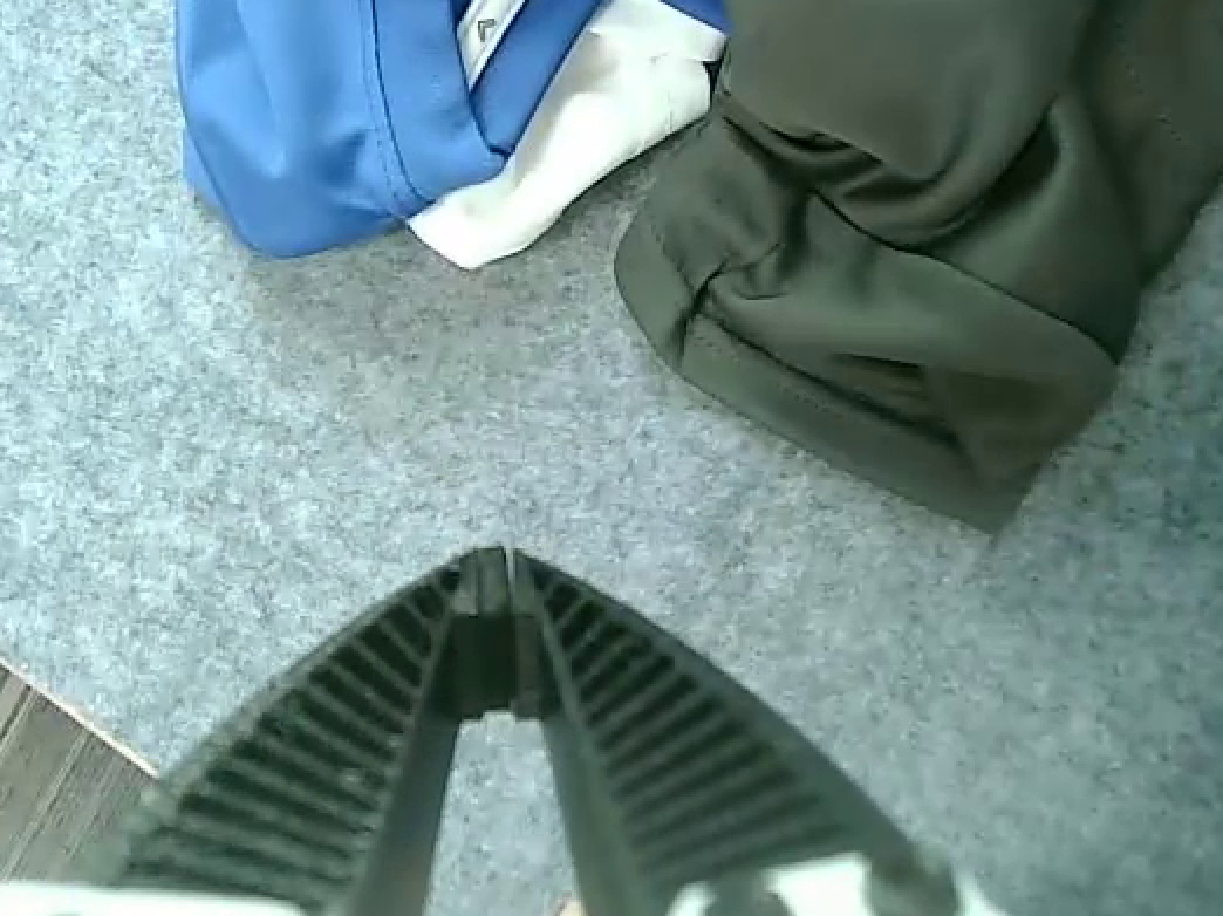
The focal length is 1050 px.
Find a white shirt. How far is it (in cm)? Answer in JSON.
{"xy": [572, 134], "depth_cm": 24.3}
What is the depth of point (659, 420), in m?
0.262
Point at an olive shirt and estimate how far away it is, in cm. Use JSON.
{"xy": [945, 183], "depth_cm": 21.5}
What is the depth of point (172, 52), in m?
0.286
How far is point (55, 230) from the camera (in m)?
0.292
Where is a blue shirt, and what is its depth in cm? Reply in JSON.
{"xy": [326, 40], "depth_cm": 22.8}
